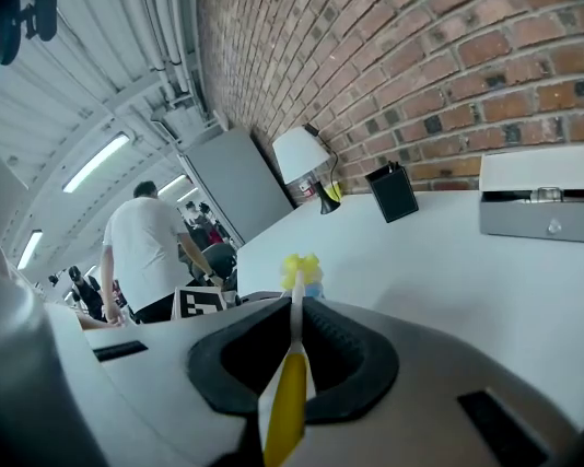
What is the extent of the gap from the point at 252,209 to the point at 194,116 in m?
2.117

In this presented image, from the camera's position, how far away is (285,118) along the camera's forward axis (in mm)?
739

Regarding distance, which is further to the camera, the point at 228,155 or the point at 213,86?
the point at 213,86

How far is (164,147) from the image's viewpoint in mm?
2620

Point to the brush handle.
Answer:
[285,420]

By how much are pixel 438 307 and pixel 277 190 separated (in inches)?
48.48

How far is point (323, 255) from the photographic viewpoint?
44.5cm

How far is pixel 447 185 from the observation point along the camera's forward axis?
32.8cm

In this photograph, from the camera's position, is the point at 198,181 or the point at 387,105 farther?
the point at 198,181

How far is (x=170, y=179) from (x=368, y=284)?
4741mm

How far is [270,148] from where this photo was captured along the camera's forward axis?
1128 mm

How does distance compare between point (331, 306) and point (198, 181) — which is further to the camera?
point (198, 181)

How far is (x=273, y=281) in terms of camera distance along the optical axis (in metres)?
0.469

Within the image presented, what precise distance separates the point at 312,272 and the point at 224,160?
3.937 ft

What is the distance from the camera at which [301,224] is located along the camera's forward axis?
2.437 feet

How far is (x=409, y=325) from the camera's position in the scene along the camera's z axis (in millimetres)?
66

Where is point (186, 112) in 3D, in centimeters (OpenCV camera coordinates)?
(-153.1, -168.4, 176.9)

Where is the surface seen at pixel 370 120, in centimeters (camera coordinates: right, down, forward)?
(23.7, -33.8, 40.4)
